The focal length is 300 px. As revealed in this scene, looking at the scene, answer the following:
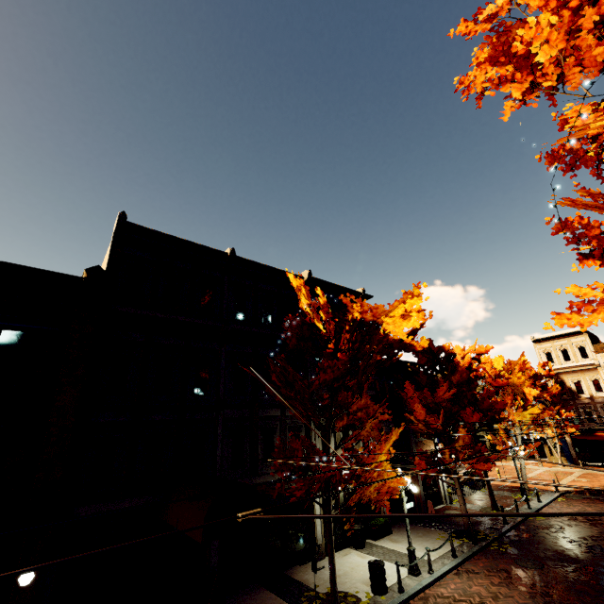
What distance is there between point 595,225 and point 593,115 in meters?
2.57

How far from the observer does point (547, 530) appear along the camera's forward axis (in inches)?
623

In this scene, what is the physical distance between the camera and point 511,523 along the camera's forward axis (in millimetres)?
16734

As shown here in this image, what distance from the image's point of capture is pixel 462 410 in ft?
59.4

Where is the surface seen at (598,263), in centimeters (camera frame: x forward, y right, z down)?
(807, 793, -102)

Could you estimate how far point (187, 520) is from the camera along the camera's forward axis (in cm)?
892

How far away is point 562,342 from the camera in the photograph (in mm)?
36281

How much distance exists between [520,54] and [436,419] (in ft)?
51.3

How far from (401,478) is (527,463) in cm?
3576

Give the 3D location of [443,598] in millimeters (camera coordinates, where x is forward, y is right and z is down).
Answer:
(10492, 4902, 10312)

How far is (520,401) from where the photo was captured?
2253 cm

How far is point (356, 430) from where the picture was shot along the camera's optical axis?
12.0m

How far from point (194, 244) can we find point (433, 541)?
737 inches

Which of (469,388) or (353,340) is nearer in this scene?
(353,340)

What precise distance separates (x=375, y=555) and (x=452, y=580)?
3419mm

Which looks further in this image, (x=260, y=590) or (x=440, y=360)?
(x=440, y=360)

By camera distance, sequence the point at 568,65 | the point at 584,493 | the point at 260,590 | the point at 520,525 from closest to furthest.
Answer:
the point at 568,65
the point at 260,590
the point at 520,525
the point at 584,493

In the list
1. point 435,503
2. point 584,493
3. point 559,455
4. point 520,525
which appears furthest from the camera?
point 559,455

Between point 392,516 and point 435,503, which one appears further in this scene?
point 435,503

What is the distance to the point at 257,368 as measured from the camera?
15102 mm

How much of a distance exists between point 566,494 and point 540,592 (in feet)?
55.3

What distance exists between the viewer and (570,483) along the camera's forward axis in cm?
2542

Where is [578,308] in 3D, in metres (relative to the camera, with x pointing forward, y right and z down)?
(7.09, 6.48, 0.14)
